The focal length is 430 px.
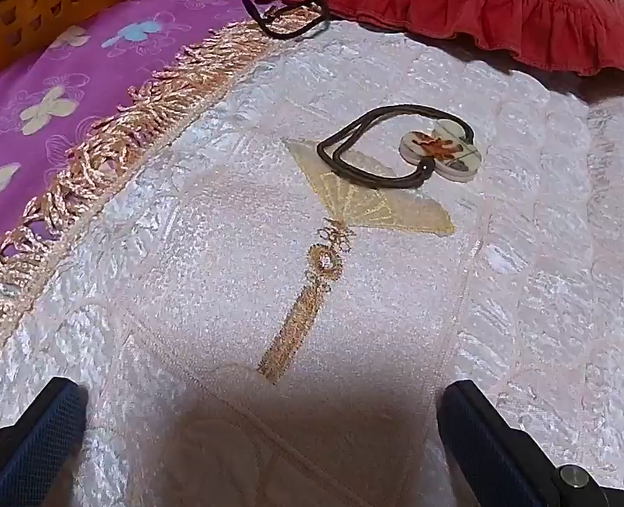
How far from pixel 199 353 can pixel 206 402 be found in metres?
0.014

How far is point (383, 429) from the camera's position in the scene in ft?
0.325

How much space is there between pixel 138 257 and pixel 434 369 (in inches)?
3.66

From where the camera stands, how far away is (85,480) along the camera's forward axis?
8.1 cm

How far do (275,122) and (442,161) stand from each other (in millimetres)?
69

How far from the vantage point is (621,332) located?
0.122 meters

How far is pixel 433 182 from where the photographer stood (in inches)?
6.10

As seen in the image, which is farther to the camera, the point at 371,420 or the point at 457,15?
the point at 457,15

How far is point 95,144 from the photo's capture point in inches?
6.10

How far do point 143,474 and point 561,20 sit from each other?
11.99 inches

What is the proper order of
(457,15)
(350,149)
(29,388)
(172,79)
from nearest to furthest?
1. (29,388)
2. (350,149)
3. (172,79)
4. (457,15)

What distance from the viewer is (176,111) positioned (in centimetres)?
17.1

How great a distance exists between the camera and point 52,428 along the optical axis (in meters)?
0.076

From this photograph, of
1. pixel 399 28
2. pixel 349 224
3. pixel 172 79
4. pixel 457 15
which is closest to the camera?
pixel 349 224

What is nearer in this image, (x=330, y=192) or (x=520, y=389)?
(x=520, y=389)

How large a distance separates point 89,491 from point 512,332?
125 millimetres

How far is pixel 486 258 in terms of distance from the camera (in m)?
0.135

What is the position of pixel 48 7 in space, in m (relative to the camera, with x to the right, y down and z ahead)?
(-0.177, -0.177, 0.220)

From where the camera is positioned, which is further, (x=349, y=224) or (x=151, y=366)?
(x=349, y=224)

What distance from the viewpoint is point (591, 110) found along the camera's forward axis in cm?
21.6

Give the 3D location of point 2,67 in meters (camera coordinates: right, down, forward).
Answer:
(-0.198, -0.127, 0.206)

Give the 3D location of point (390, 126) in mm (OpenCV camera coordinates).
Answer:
(34, -54, 174)

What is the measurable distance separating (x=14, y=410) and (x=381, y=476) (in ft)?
0.319
